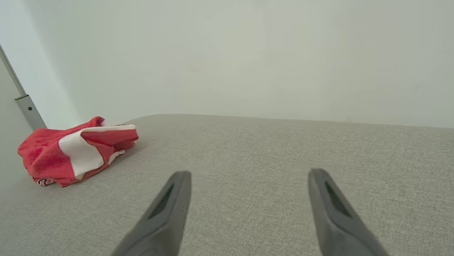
Check the length of the red garment.
(A) 24 mm (B) 85 mm (C) 46 mm (D) 159 mm
D
The red garment less wide than 30 mm?
(A) Yes (B) No
B
